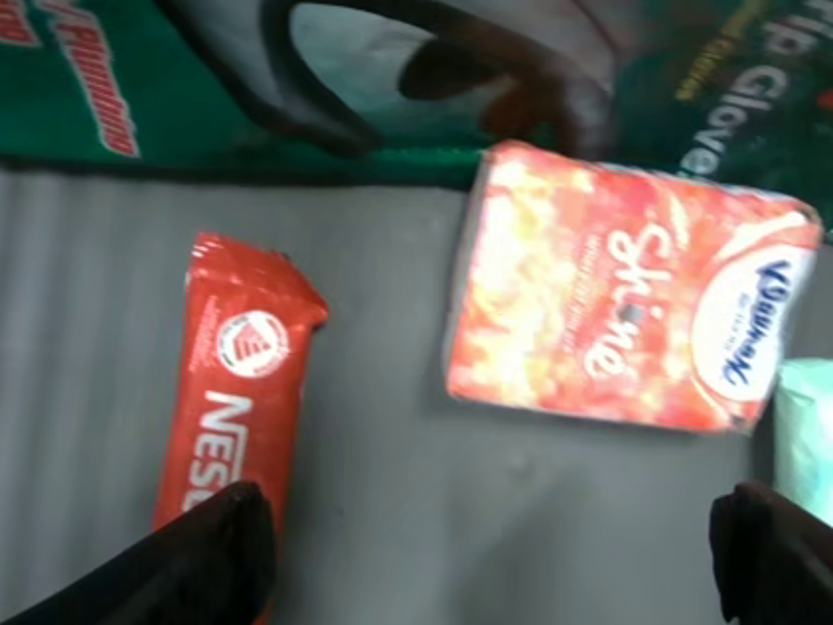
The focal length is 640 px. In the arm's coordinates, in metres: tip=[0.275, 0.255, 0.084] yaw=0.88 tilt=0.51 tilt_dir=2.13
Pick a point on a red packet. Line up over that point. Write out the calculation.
Red packet: pixel (630, 286)
Spot straight below the gripper: (453, 431)
Gap right in the picture ≈ 0.032 m
Gap up in the picture ≈ 0.035 m
Picture right, in the arm's axes = (cos(yaw), sin(yaw)) = (cos(0.88), sin(0.88)) = (0.637, 0.771)
Picture up, in the arm's axes = (-sin(yaw), cos(yaw)) = (-0.771, 0.637)
Move = gap right * picture right + gap up * picture up = 0.032 * (0.637, 0.771) + 0.035 * (-0.771, 0.637) = (-0.007, 0.047) m
Goal = tip + move = (0.275, 0.255) + (-0.007, 0.047) = (0.268, 0.302) m
Length of the move = sqrt((-0.007)^2 + 0.047^2) = 0.048 m
Already lined up (within 0.02 m)? 0.048 >= 0.02, so no
